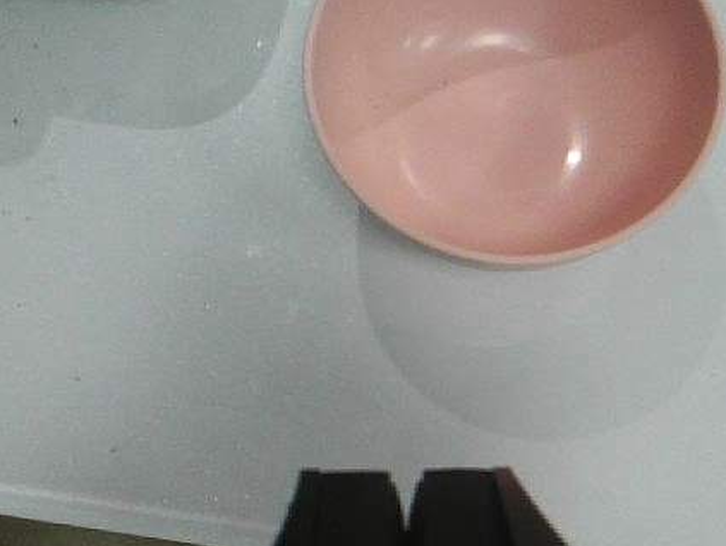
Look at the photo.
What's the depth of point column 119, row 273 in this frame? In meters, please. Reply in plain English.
Relative to the camera, point column 119, row 273 sits at a depth of 0.320 meters.
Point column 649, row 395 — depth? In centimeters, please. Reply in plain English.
Measured from the camera, point column 649, row 395 is 30.2 centimeters away.
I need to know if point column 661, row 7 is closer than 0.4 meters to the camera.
yes
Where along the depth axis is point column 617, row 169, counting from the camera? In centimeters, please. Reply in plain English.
The distance between the lens and point column 617, row 169 is 30.4 centimeters.
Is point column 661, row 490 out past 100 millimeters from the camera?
yes
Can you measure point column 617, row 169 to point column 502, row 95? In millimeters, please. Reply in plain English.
Point column 502, row 95 lies at a distance from point column 617, row 169 of about 50 millimeters.
